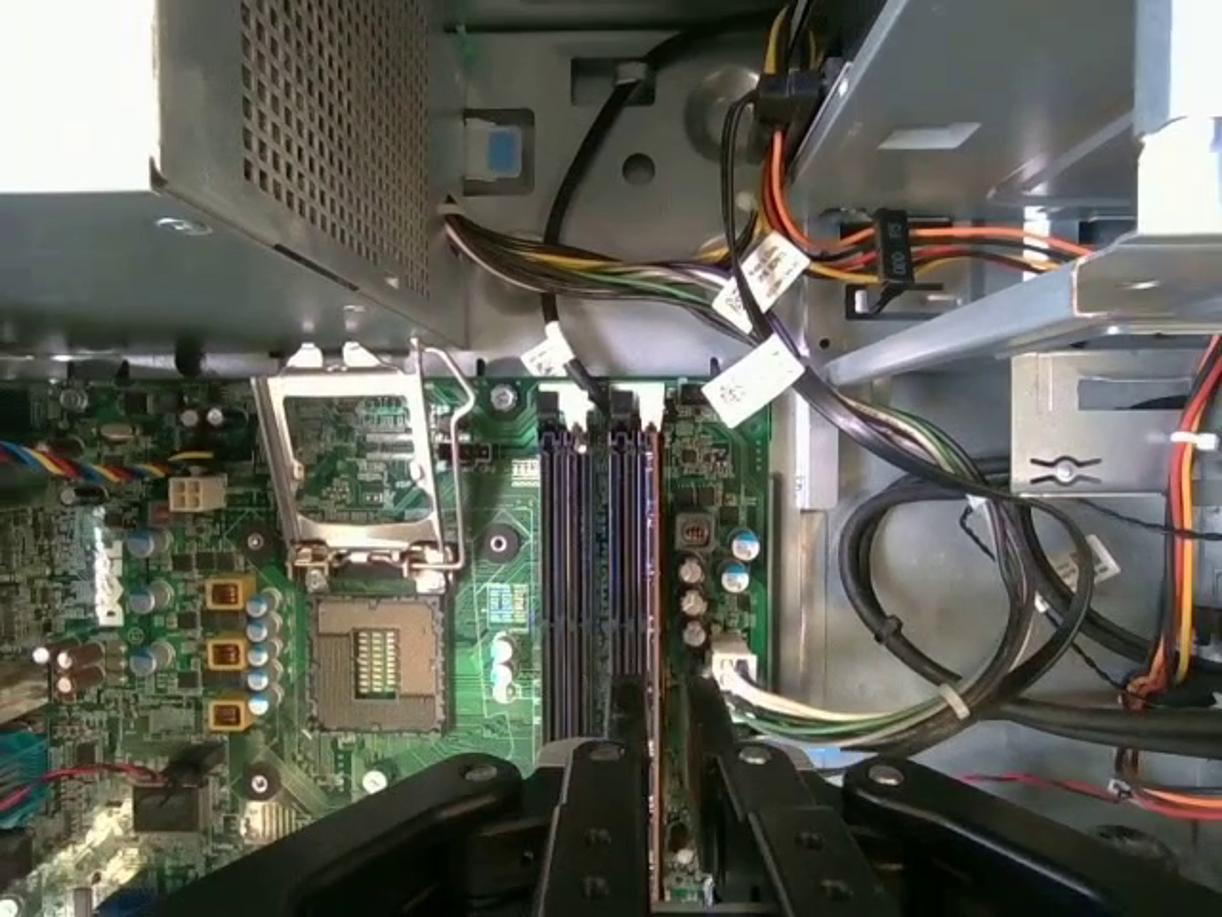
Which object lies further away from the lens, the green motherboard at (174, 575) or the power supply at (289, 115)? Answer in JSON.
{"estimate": "green motherboard"}
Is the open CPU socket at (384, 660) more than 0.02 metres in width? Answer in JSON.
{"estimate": true}
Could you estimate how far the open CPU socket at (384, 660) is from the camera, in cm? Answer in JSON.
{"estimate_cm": 22.9}
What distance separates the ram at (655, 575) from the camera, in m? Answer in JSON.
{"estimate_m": 0.212}
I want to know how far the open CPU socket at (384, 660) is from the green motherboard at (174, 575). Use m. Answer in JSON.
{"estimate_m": 0.070}
